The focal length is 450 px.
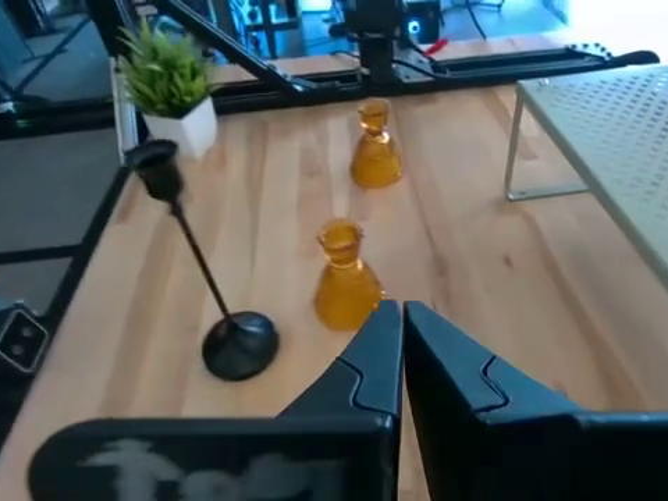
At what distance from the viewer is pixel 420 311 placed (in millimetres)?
97

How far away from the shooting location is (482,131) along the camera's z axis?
61.5 centimetres

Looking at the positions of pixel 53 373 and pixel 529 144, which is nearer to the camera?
pixel 53 373

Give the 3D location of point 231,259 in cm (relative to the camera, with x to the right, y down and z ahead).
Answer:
(-10.9, 1.0, 49.8)

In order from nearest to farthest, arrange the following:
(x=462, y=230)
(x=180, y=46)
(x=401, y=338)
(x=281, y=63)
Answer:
(x=401, y=338), (x=462, y=230), (x=180, y=46), (x=281, y=63)

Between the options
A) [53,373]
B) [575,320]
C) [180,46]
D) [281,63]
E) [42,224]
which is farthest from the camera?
[281,63]

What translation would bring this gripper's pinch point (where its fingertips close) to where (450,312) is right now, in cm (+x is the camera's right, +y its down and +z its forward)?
(9.0, 3.9, 30.6)

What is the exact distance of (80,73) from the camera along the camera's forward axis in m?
3.161

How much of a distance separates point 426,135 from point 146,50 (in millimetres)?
367

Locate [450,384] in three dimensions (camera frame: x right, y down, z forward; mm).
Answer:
(18, 21, 69)

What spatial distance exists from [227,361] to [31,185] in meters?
0.479

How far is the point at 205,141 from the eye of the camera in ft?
2.116

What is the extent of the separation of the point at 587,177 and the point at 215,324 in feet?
1.110

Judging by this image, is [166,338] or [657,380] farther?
[166,338]

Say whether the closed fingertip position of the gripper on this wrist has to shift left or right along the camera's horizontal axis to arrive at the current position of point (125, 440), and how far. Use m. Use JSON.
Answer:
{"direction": "left", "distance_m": 0.034}

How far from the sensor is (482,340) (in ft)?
1.278

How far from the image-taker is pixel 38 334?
42.6 centimetres

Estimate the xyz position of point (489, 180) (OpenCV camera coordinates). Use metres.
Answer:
(0.190, -0.086, 0.540)

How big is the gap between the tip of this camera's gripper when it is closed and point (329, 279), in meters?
0.298

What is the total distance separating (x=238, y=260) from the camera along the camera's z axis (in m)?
0.495

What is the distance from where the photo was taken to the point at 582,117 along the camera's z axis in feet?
1.221

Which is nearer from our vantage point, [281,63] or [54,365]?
[54,365]

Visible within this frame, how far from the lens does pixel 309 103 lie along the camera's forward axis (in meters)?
0.717

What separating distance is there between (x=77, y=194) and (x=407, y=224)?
458 mm

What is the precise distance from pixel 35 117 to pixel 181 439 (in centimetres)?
88.5

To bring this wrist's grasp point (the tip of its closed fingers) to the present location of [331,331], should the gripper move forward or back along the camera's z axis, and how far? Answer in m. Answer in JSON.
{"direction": "forward", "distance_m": 0.308}

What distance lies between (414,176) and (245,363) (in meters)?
0.309
